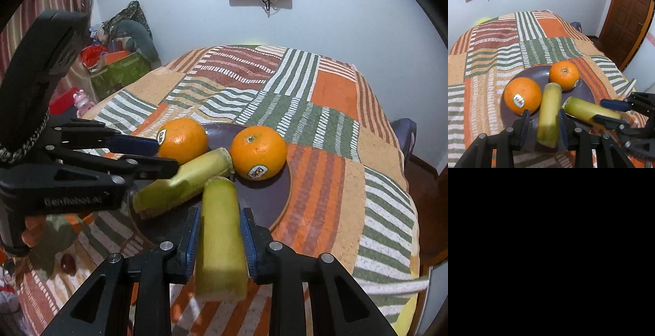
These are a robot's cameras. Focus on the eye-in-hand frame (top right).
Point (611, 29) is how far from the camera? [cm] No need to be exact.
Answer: Close to 141 cm.
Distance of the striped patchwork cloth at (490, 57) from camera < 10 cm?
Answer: no
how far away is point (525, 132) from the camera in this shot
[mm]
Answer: Depth: 83 mm.
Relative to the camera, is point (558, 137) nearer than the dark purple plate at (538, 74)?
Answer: yes
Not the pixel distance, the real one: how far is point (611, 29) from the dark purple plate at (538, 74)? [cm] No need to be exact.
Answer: About 206 cm, straight-line.
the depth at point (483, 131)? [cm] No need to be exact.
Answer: 14 cm.
